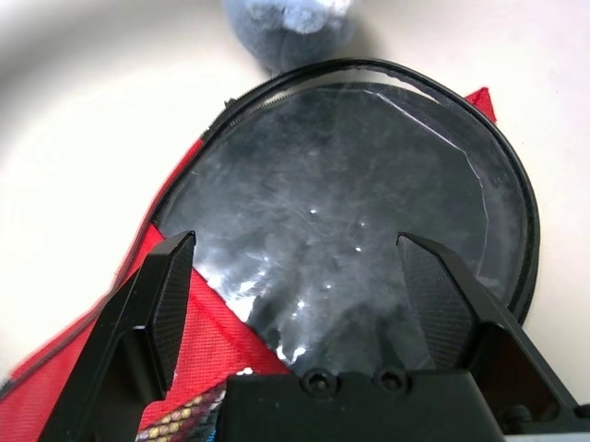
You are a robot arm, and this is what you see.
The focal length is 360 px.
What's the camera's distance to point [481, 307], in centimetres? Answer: Approximately 8.6 cm.
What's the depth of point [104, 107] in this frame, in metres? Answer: Approximately 0.234 m.
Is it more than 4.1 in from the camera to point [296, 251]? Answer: Yes.
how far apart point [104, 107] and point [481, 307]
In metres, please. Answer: Approximately 0.242 m.
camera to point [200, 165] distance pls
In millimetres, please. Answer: Approximately 218 mm.
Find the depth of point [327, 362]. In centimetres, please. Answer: Approximately 17.9 cm.
